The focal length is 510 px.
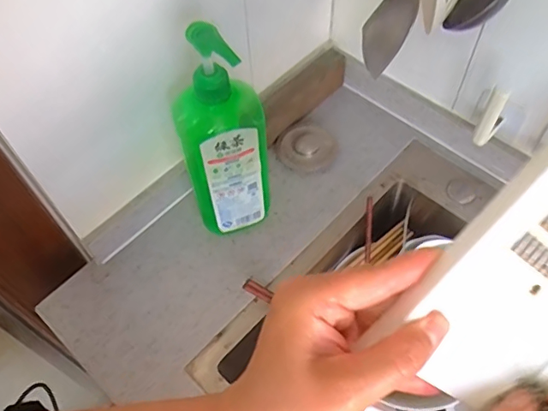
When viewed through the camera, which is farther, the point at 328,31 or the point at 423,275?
the point at 328,31

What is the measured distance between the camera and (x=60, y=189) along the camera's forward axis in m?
0.55

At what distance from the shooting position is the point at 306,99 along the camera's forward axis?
726mm

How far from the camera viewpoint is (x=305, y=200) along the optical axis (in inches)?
26.46

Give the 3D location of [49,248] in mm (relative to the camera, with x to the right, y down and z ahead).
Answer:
(-283, 54, 636)

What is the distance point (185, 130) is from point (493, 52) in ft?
1.23

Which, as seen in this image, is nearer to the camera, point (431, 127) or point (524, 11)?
point (524, 11)

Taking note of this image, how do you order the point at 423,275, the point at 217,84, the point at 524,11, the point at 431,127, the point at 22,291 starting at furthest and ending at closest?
the point at 431,127
the point at 22,291
the point at 524,11
the point at 217,84
the point at 423,275

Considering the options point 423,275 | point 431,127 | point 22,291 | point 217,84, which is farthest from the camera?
point 431,127

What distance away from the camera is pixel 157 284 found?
60.7 cm

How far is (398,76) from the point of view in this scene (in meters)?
0.71

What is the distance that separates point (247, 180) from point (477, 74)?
0.32 metres

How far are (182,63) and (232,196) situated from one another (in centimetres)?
16.0

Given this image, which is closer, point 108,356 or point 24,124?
point 24,124

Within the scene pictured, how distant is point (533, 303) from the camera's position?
26.4 centimetres

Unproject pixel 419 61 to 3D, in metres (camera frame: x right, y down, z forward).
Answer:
(0.197, -0.196, 0.686)

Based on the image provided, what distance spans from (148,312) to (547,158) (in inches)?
18.64

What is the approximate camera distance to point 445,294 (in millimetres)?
251

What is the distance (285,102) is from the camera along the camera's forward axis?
2.294 feet

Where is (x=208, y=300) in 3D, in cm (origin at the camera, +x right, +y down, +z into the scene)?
(-7.8, 11.2, 59.9)

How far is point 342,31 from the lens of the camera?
75.9cm

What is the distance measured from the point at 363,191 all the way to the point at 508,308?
1.372ft

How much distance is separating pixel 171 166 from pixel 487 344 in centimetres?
45.6
